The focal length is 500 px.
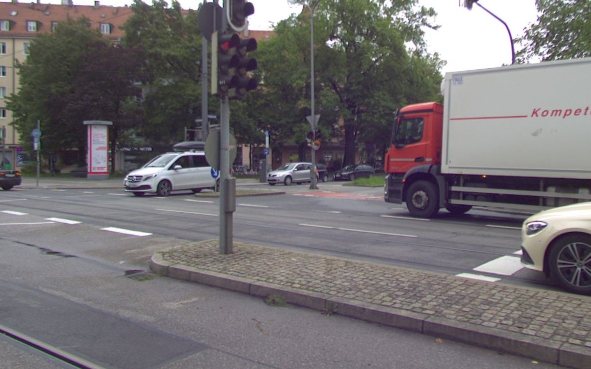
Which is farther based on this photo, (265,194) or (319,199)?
(265,194)

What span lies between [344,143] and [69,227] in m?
52.7

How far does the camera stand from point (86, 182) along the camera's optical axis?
36233 mm

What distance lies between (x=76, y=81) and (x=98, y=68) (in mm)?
2084

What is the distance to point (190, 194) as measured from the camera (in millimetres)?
23120

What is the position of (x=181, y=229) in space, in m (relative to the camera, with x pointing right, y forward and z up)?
(-2.33, 10.61, -0.90)

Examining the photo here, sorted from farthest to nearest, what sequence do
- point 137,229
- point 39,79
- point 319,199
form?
1. point 39,79
2. point 319,199
3. point 137,229

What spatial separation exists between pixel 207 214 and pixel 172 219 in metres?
1.10

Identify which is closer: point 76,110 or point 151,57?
point 76,110

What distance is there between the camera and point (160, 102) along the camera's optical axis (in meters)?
42.6

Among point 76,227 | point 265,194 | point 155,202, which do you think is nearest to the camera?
point 76,227

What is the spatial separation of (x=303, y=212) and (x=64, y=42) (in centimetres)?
3686

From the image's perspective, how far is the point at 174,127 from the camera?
46.0 m

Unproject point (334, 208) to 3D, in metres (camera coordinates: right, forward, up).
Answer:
(1.27, 15.78, -0.74)

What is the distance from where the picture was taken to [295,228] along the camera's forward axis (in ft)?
35.1

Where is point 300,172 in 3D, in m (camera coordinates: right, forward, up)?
(0.42, 33.75, 0.80)

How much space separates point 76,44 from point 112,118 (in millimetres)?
10647

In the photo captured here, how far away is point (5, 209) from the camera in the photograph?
15898 millimetres

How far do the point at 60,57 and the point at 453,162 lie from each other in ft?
129

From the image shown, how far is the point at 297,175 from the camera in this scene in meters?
33.5

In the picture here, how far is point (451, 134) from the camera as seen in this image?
1303 centimetres

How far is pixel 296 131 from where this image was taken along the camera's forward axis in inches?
1803

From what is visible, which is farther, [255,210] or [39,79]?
[39,79]
